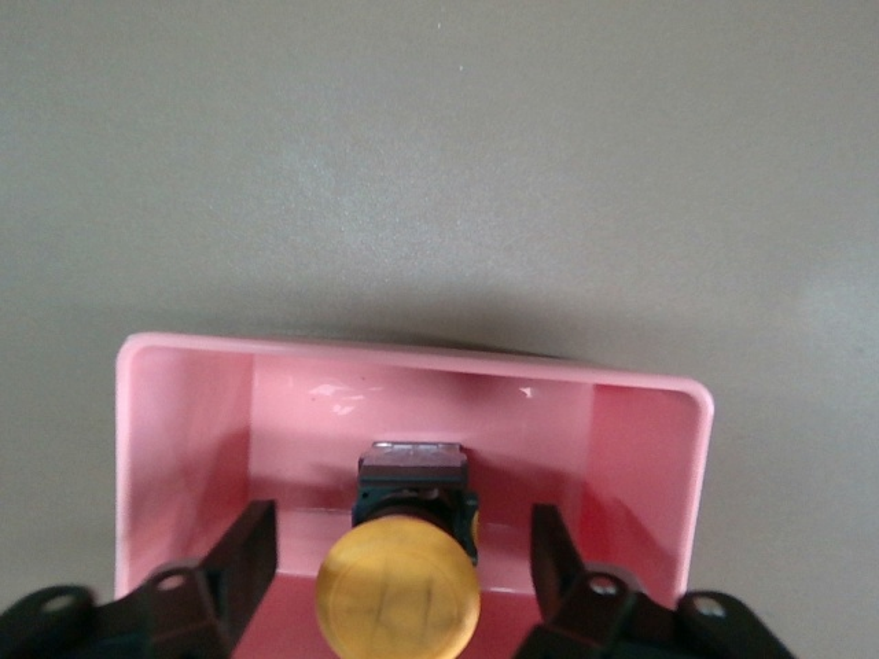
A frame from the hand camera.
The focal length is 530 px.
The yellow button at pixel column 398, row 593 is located 43 millimetres from the end effector's fingertips.
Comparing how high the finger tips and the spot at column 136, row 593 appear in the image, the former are higher.
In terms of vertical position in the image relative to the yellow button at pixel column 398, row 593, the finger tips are further up.
